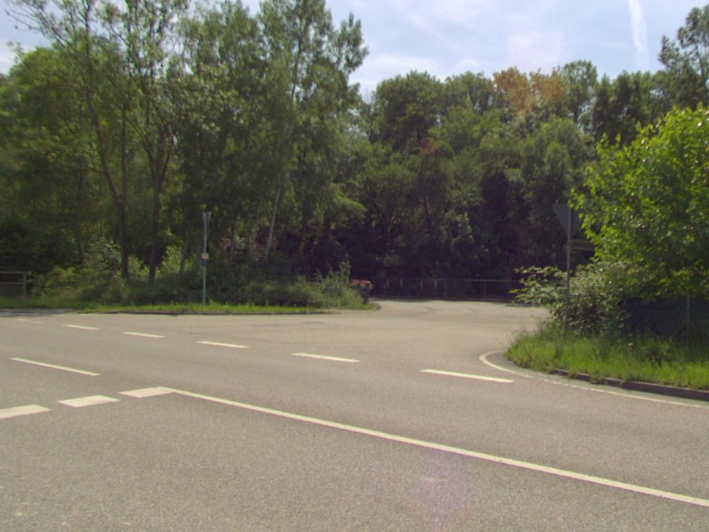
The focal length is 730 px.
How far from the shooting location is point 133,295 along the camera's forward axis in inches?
1123

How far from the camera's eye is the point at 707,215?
10990 millimetres

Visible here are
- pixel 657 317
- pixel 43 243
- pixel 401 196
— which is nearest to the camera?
pixel 657 317

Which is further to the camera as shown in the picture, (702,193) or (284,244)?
(284,244)

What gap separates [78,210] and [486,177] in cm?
2501

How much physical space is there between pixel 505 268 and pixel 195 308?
22595mm

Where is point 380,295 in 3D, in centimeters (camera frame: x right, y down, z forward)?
(164, 175, 4440)

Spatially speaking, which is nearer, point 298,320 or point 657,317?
point 657,317

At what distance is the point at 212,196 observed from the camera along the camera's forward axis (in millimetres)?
31970

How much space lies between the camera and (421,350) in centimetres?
1492

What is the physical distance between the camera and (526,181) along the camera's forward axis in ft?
133

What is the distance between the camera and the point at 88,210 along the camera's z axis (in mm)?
46916

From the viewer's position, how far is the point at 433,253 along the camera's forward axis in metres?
43.7

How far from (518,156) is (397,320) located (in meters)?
21.5

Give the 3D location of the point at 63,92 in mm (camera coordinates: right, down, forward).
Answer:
(-14621, -8516, 37743)

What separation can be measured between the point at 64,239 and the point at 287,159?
41.9 ft

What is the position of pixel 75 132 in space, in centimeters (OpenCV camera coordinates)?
(-1479, -693, 3976)

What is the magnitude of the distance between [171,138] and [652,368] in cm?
2892

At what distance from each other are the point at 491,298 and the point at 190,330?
1081 inches

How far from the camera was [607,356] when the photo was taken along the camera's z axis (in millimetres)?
11061

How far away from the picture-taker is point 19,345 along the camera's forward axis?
1458cm

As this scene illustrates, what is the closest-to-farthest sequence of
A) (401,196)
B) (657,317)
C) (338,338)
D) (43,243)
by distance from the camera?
(657,317)
(338,338)
(43,243)
(401,196)

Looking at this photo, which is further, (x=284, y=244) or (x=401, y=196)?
(x=284, y=244)
